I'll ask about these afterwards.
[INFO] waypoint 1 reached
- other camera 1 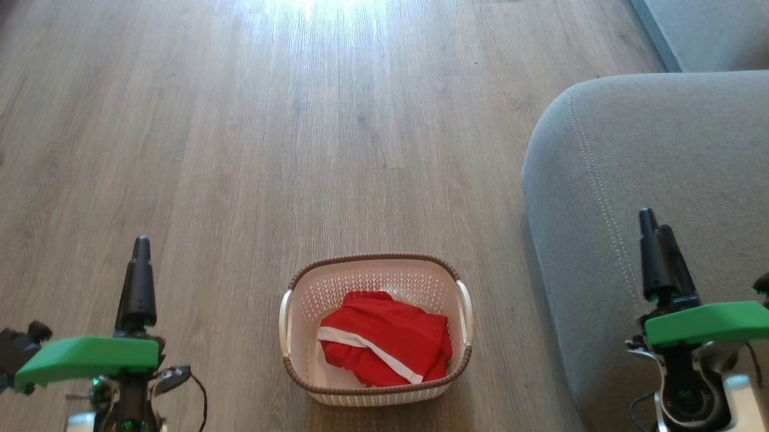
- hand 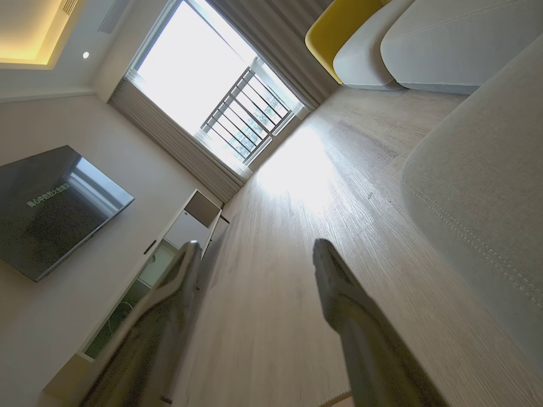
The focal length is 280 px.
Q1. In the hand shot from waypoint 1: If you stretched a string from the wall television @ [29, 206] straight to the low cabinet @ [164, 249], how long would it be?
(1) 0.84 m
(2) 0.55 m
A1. (1) 0.84 m

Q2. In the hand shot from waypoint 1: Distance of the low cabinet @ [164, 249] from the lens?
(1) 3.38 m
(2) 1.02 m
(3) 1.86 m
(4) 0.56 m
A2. (3) 1.86 m

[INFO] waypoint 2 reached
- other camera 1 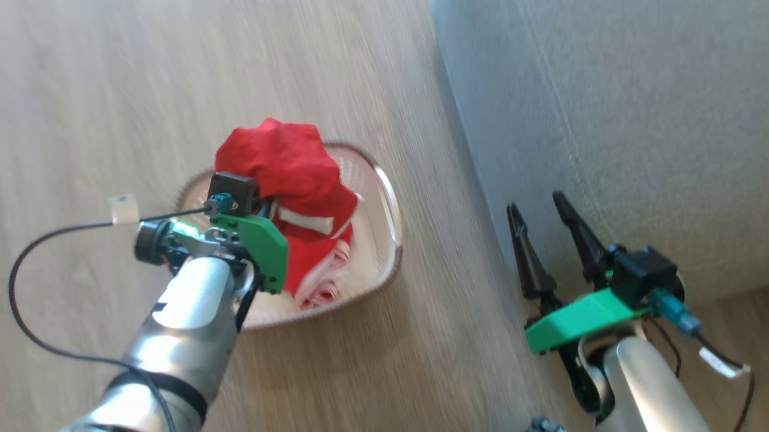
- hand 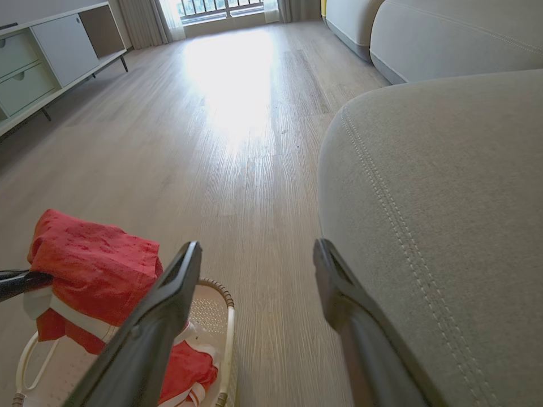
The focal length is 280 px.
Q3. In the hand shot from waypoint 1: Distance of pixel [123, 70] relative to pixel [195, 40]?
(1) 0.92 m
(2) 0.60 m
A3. (1) 0.92 m

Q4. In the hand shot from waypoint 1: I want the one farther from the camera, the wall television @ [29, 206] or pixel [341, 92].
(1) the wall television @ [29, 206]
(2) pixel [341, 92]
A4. (2) pixel [341, 92]

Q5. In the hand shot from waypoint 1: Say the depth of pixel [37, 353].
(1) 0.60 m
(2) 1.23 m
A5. (2) 1.23 m

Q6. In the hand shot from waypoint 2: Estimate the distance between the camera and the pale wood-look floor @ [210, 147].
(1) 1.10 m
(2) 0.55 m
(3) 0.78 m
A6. (1) 1.10 m

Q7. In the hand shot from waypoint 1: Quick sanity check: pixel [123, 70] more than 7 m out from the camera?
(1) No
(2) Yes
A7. (1) No

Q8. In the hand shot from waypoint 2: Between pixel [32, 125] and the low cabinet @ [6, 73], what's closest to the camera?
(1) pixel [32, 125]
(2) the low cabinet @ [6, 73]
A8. (2) the low cabinet @ [6, 73]

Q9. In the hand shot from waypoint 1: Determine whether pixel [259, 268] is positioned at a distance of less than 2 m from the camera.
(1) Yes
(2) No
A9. (1) Yes

